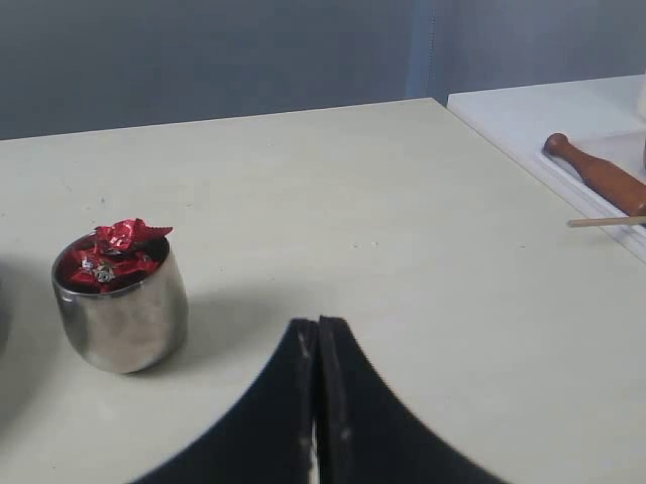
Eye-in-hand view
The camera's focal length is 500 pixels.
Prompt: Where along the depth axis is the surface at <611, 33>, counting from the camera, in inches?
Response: Approximately 37.1 in

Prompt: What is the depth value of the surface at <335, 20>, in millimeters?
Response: Approximately 875 mm

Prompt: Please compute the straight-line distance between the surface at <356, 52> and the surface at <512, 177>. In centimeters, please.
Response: Approximately 48.6 cm

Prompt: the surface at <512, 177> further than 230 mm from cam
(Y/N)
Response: Y

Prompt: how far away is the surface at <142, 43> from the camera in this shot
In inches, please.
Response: Approximately 32.3 in

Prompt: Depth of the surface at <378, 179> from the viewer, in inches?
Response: Approximately 20.7 in

